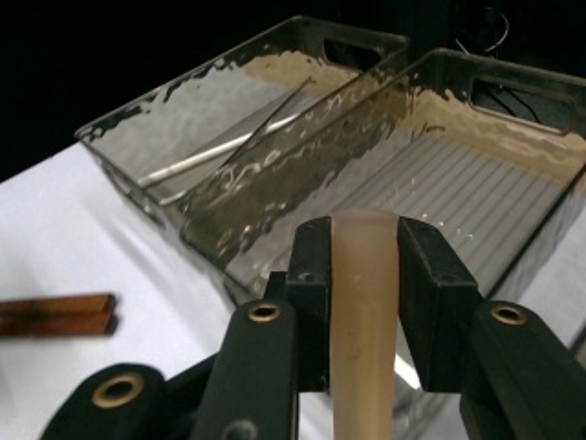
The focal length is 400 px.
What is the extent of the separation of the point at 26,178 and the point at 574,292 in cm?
52.3

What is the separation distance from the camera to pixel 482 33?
4.813 ft

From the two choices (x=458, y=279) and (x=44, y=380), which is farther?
(x=44, y=380)

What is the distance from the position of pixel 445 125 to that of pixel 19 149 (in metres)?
0.572

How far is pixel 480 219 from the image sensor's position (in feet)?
0.937

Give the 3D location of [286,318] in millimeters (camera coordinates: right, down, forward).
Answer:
(-1, 16, 67)

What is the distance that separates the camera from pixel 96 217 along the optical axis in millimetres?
384

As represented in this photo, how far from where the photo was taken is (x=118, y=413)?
0.175ft

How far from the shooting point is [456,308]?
0.068m

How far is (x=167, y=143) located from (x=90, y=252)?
123mm

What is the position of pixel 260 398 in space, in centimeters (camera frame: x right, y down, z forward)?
(-0.4, 2.2, 5.0)

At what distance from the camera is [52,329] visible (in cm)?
29.2

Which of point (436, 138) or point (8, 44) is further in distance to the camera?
point (8, 44)

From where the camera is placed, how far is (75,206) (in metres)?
0.402

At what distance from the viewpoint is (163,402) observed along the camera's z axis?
0.059 metres

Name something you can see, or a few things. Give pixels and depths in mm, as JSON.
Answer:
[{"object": "pale beige handle", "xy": [363, 303], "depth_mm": 83}]

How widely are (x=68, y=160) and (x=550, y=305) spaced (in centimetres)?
48.6

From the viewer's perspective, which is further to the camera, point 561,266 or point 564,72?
point 564,72
